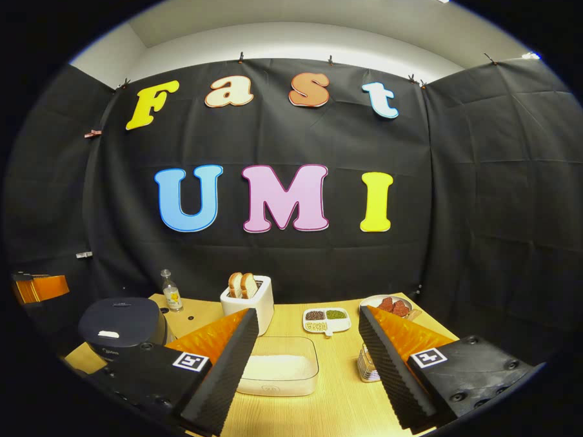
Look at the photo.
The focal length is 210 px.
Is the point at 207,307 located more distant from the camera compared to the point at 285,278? no
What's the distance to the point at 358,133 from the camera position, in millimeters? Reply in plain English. 893 millimetres or so.
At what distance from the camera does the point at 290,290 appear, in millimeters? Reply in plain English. The camera is 871 millimetres from the point at 290,290.
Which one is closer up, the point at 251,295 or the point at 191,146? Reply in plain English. Closer: the point at 251,295
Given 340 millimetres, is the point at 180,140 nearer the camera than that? no
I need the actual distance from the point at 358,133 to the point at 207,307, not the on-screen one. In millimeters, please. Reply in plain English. They're about 1115 millimetres apart.
